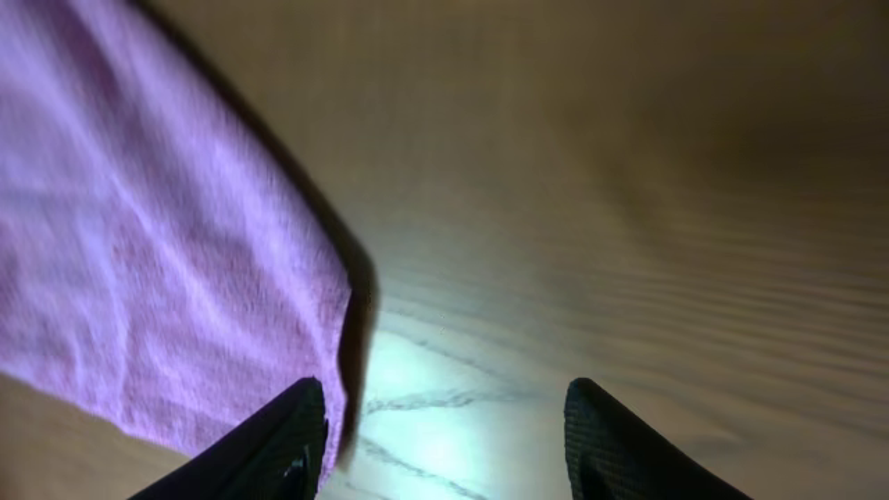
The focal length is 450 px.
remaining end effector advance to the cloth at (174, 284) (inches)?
I'd say 6.3 inches.

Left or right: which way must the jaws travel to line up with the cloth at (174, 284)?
Left!

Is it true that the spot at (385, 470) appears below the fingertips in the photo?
Yes.

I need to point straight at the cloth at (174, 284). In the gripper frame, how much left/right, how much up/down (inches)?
Shift 6.2 inches to the left and 2.3 inches down.

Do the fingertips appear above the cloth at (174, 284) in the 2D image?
No.

